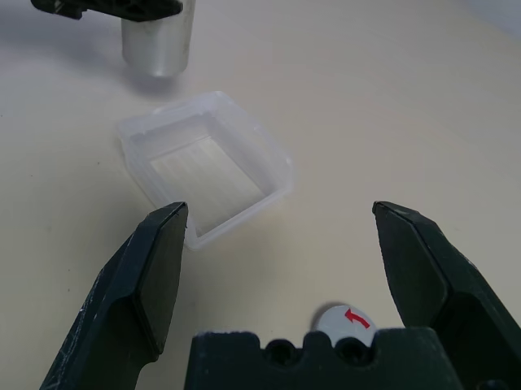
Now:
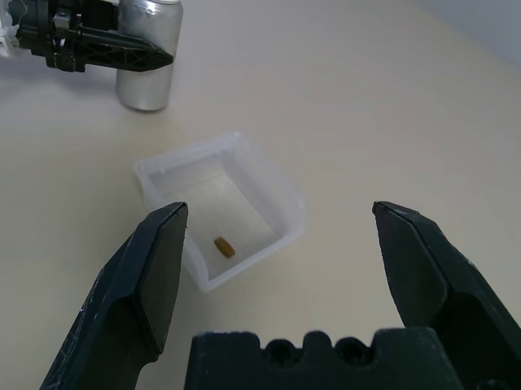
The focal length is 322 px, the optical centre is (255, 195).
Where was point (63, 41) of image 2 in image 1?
out of view
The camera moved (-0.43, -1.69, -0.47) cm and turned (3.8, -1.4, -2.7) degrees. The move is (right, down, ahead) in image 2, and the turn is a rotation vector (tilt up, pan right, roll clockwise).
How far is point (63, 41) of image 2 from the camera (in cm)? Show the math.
Match in image 1: out of view, so can't triangulate
Estimated depth ≈ 26.3 cm
